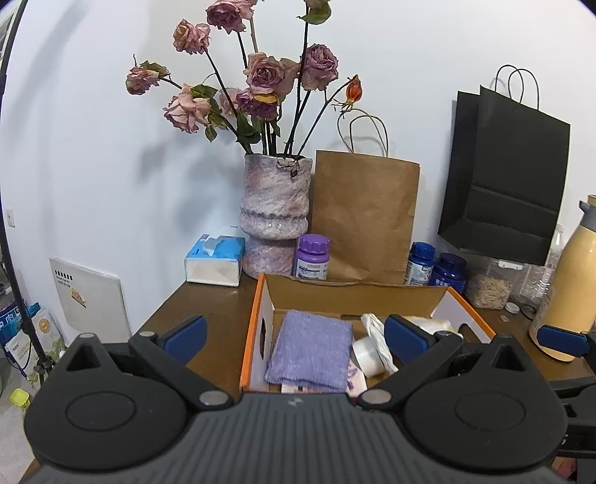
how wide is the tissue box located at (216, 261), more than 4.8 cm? yes
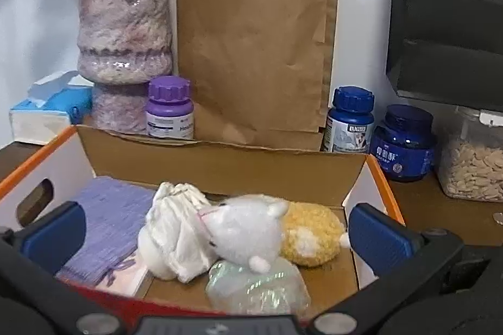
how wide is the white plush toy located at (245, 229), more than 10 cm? no
